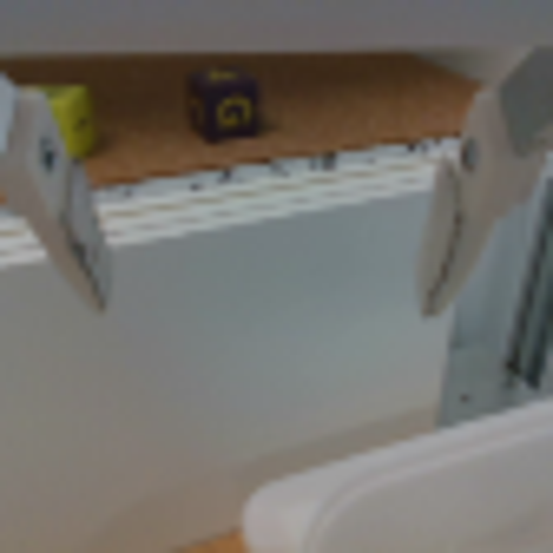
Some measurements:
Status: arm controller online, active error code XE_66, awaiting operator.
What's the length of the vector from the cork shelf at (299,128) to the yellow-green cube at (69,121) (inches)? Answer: Roughly 6 inches.
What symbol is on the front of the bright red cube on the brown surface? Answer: There's no red cube there; the cube with a clear symbol on its front is dark purple.
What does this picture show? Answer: Two pale gripper fingers are in front of a brown, cork-like surface holding a yellow-green cube and a dark purple cube, with a pale panel below and a white rounded object at the lower right.
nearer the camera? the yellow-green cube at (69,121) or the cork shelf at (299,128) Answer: That's the yellow-green cube.
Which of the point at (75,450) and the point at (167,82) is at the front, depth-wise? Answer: The point at (75,450) is nearer.
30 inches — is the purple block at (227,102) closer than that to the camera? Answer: Yep
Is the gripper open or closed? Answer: Open
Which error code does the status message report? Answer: XE_66
